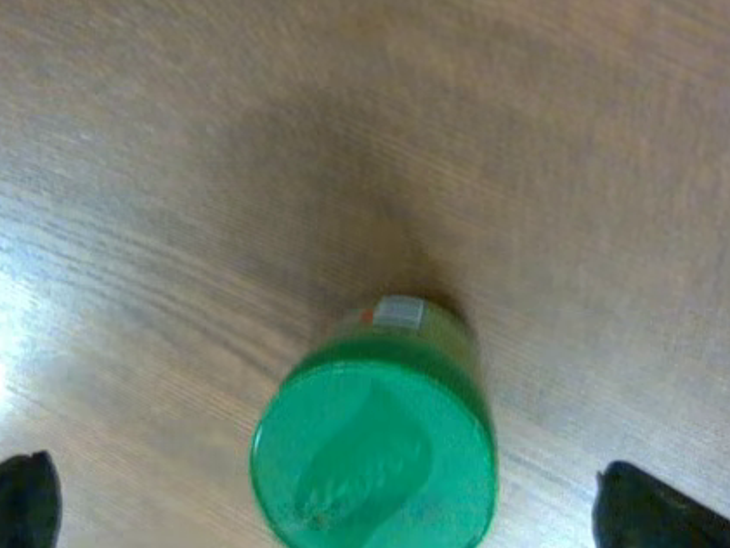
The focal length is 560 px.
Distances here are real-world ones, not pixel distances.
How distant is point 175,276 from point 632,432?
190mm

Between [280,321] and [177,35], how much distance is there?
122 mm

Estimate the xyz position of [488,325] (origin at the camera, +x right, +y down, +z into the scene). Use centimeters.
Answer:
(4.6, 2.0, 21.9)

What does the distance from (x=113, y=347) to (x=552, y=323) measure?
0.186m

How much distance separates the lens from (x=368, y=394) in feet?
0.477

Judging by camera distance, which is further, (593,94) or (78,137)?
(78,137)

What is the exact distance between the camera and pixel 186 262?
233mm

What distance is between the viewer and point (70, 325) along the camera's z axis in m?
0.246

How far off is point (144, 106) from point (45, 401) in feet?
0.483

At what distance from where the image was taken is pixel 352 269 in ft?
0.732

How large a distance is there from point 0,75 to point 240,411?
0.181m

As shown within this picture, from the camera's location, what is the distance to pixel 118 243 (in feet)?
0.776

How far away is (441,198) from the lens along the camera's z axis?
21.4 centimetres

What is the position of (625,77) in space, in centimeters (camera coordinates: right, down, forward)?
(8.8, -6.7, 20.0)

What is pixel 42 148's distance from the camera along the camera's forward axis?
9.26 inches

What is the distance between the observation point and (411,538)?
14.9 centimetres

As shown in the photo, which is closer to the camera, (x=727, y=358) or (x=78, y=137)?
(x=727, y=358)

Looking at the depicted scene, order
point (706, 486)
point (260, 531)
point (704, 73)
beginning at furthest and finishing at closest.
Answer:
1. point (260, 531)
2. point (706, 486)
3. point (704, 73)

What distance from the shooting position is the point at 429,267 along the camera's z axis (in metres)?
0.219

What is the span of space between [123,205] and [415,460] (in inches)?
6.50

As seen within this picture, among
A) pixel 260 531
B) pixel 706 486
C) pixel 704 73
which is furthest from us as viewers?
pixel 260 531

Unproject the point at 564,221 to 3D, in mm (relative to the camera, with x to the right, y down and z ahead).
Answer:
(71, -19, 210)

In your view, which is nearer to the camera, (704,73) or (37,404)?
(704,73)
